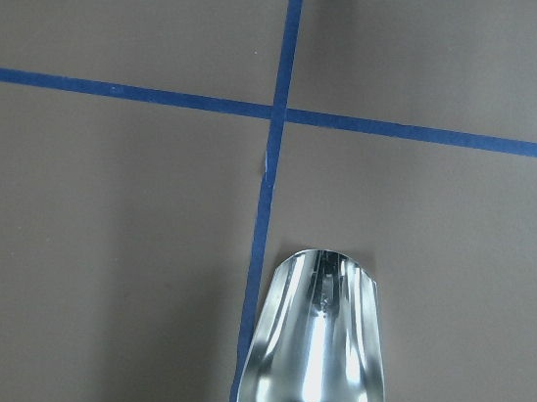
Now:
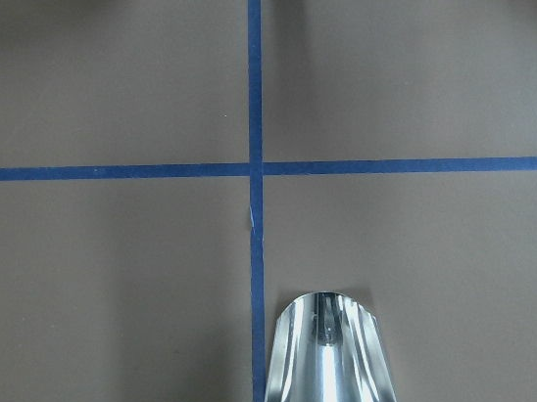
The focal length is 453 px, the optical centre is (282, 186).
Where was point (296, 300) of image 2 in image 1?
[297, 254]
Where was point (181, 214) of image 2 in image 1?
[194, 148]
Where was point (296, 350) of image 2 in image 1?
[289, 304]
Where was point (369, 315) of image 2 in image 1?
[370, 281]
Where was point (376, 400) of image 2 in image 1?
[363, 367]
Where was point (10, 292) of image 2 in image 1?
[8, 199]
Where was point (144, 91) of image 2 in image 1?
[175, 13]
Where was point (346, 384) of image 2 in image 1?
[334, 346]
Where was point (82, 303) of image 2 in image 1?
[80, 222]
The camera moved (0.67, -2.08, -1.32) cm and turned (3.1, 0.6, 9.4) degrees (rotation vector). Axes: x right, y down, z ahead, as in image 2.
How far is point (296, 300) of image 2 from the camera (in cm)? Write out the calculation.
Match in image 1: (297, 254)
Lens distortion: small
With the camera's turn undone = (297, 254) rotated by (-3.1, -0.6, -9.4) degrees = (305, 276)
Parallax in y = 276 - 300 = -24 px
Pixels from centre = 276 - 186 = 90 px
Depth = (focal length * move down - pixels from centre * move ahead) / parallax = (453 * (-2.08) - 90 * (-1.32)) / (-24) = (-942.24 - (-118.8)) / (-24) = -823.44 / (-24) = 34.3 cm
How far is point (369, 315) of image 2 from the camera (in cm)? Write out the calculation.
Match in image 1: (370, 281)
Lens distortion: small
With the camera's turn undone = (370, 281) rotated by (-3.1, -0.6, -9.4) degrees = (383, 291)
Parallax in y = 291 - 315 = -24 px
Pixels from centre = 291 - 186 = 105 px
Depth = (focal length * move down - pixels from centre * move ahead) / parallax = (453 * (-2.08) - 105 * (-1.32)) / (-24) = (-942.24 - (-138.6)) / (-24) = -803.64 / (-24) = 33.5 cm
